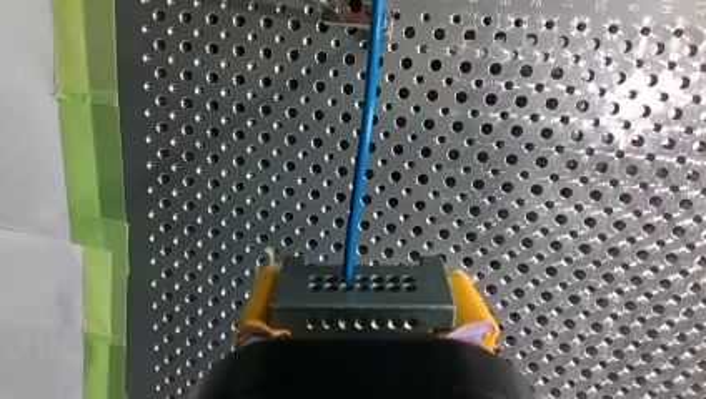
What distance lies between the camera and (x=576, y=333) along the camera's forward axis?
38.2cm

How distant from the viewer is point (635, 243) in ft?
1.177

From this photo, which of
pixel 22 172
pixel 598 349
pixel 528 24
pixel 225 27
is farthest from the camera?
pixel 22 172

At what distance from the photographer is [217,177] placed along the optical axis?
0.388 m

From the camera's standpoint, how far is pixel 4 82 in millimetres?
392

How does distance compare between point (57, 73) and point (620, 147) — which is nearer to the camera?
point (620, 147)

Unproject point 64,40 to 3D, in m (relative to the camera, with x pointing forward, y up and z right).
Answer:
(0.376, 0.129, -0.218)

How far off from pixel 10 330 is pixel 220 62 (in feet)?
1.060

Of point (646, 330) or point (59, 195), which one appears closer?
point (646, 330)

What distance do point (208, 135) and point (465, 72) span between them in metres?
0.194

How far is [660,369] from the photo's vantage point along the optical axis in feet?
1.258

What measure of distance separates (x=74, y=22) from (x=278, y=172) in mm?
186

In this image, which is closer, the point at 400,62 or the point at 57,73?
the point at 400,62

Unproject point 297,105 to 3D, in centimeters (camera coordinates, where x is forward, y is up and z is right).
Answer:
(36.5, 7.9, -4.2)

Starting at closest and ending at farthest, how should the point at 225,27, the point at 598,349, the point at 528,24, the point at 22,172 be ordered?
1. the point at 528,24
2. the point at 225,27
3. the point at 598,349
4. the point at 22,172

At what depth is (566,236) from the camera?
0.364 meters

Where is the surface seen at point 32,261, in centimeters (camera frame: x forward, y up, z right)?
(43.4, -4.2, -27.8)

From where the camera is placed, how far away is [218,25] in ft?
1.173

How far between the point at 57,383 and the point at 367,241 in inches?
12.82

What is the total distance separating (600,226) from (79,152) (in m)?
0.399

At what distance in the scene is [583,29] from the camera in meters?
0.328

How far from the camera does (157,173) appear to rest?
394mm
